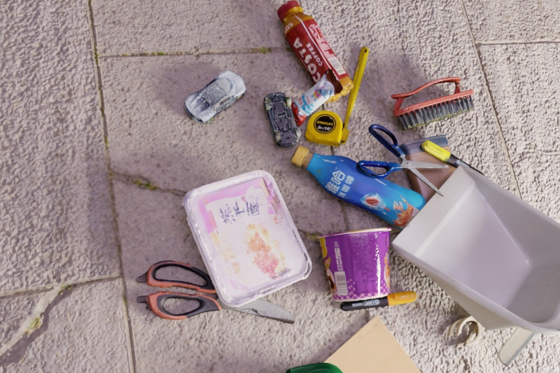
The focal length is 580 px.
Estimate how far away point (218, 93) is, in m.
0.879
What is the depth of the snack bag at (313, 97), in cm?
92.2
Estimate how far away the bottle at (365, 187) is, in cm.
90.8
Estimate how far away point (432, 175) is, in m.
0.964
